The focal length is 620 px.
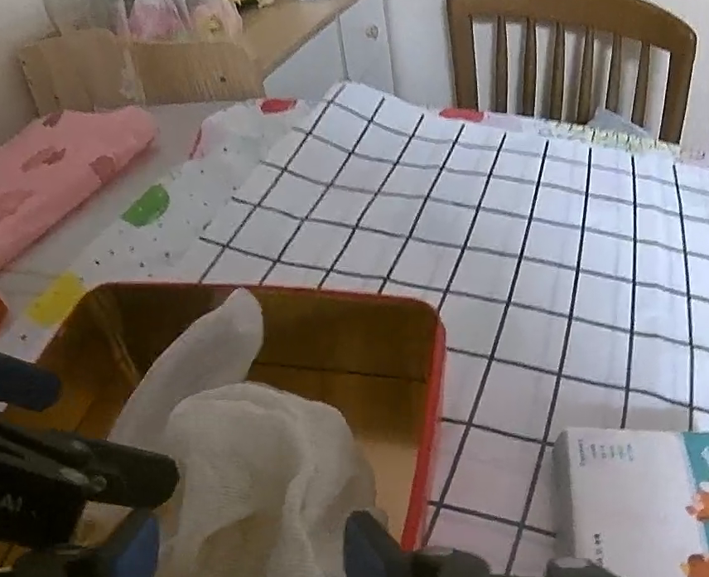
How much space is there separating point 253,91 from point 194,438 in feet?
1.770

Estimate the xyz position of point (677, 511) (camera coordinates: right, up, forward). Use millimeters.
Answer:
(140, -86, 223)

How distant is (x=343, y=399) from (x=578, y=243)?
0.681 ft

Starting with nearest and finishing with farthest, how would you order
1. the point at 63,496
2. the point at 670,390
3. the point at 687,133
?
1. the point at 63,496
2. the point at 670,390
3. the point at 687,133

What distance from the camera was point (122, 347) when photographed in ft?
1.076

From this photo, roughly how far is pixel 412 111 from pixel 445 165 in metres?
0.092

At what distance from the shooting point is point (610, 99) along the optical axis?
3.410 feet

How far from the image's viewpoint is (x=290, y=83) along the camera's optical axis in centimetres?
74.8

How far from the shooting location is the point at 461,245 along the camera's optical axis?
16.28 inches

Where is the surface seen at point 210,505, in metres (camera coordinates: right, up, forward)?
(-0.047, -0.072, 0.193)

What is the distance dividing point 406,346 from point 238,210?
0.691 ft

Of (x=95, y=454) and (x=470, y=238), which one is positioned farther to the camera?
(x=470, y=238)

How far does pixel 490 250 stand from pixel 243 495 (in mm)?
264

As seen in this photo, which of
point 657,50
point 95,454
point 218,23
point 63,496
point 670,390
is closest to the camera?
point 63,496

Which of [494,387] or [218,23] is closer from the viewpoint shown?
[494,387]

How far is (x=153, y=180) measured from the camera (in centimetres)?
53.1

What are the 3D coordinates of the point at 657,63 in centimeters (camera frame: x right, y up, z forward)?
(53.8, 40.5, 94.0)

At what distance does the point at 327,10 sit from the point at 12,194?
56.2 cm

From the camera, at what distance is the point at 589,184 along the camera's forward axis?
1.520ft

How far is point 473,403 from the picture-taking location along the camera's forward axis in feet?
1.010

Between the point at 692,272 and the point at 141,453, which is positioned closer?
the point at 141,453

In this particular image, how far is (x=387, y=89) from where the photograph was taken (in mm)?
1198

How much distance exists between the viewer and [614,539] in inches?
8.55
